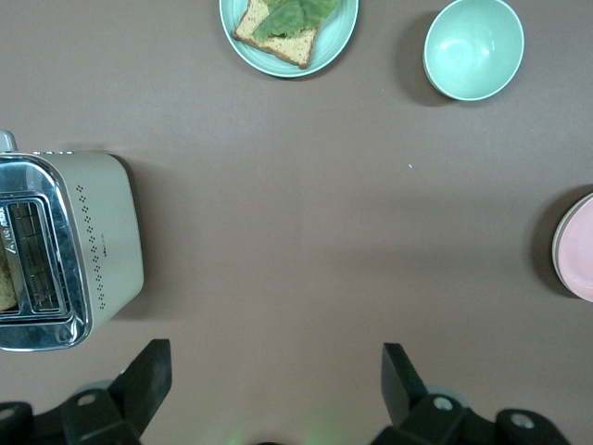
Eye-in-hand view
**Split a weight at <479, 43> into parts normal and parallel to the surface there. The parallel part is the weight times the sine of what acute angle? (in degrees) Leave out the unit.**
19

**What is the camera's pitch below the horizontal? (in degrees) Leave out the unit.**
79

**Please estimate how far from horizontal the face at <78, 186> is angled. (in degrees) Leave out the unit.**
88

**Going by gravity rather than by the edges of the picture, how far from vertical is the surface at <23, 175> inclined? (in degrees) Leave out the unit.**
87

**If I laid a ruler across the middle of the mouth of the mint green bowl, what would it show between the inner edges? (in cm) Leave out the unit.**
12.7

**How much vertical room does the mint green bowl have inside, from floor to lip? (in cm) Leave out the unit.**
3.6

